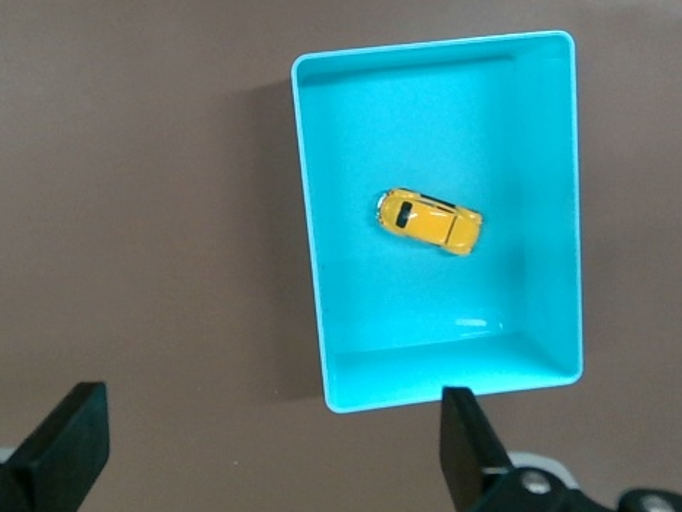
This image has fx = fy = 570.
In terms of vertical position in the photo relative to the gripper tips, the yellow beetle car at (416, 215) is further up.
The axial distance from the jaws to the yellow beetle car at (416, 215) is 15 inches.
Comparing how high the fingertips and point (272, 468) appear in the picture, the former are higher.
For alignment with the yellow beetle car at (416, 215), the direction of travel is right.
